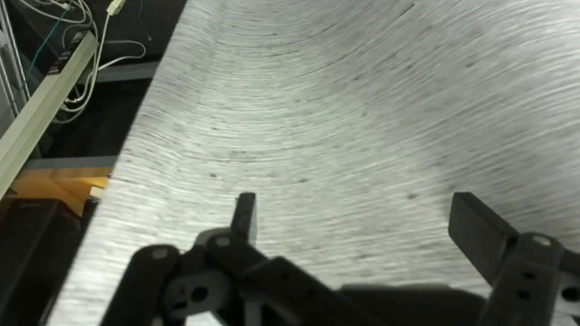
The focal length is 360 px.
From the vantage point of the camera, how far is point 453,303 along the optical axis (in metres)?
0.09

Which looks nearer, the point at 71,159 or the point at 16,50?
the point at 71,159

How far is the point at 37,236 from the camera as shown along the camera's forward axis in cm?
131.4

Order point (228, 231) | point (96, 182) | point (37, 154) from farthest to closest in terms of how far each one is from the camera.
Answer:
point (37, 154) > point (96, 182) > point (228, 231)

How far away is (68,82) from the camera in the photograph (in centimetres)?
163.1

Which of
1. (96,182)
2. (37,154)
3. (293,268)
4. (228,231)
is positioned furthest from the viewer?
(37,154)

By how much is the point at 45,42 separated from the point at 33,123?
0.57m

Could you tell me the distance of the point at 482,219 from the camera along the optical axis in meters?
0.14

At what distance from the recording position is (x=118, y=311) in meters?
0.09

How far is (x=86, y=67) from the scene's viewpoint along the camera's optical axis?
5.636 ft

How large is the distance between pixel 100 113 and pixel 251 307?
6.134 feet

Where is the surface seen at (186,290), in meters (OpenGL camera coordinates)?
(-0.032, -0.040, -0.112)

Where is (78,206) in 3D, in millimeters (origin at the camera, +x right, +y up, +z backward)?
(-836, -172, -1413)

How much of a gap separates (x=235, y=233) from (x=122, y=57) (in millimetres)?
1883

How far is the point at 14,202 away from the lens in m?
1.42

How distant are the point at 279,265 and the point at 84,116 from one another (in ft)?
6.31

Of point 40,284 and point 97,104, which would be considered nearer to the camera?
point 40,284

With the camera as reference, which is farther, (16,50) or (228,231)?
(16,50)

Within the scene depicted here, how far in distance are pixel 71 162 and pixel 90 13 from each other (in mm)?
755

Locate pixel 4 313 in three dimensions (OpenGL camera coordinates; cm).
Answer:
(-94.4, -49.8, -117.8)

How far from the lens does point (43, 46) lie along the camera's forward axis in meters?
1.77

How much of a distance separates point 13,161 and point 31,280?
45.4 cm

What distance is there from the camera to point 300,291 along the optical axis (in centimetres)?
8.6
